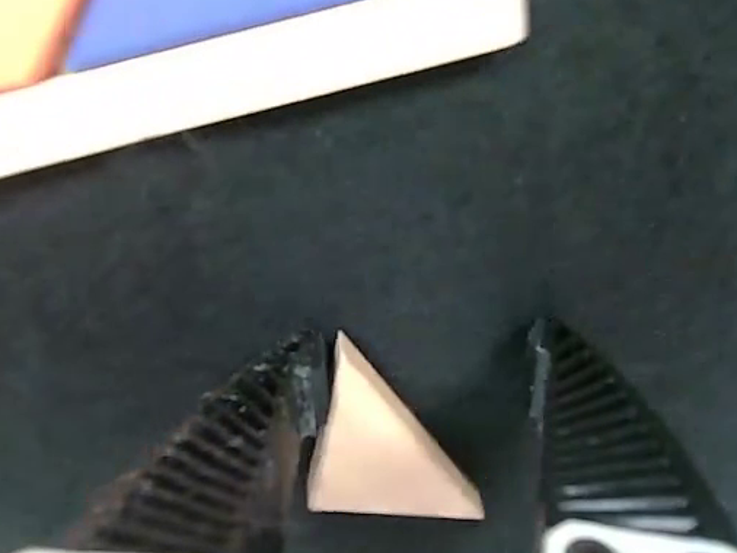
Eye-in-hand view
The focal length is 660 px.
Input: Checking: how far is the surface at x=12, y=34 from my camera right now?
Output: 8.1 centimeters, roughly.
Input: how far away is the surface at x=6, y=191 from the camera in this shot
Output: I'd say 9.4 centimeters.
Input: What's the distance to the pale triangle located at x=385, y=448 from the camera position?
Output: Approximately 12.3 centimeters.
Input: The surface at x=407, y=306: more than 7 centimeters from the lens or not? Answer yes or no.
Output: Yes.
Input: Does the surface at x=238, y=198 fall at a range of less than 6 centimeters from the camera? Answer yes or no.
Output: No.
